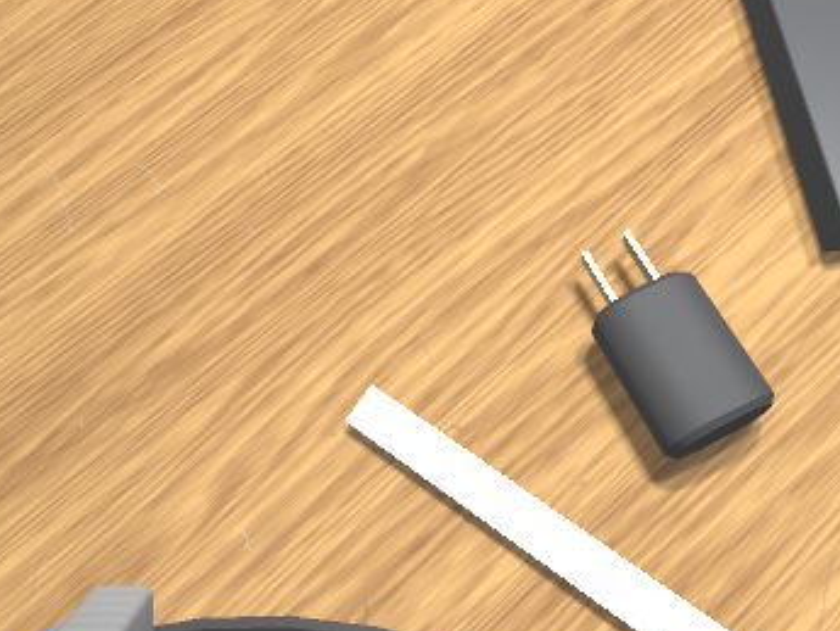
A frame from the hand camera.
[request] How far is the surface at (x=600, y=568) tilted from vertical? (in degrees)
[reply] ~90°
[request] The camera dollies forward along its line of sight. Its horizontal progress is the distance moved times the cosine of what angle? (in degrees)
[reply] ~67°
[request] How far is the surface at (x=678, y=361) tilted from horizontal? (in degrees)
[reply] ~3°
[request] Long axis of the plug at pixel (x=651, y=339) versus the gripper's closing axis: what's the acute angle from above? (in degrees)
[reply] ~66°
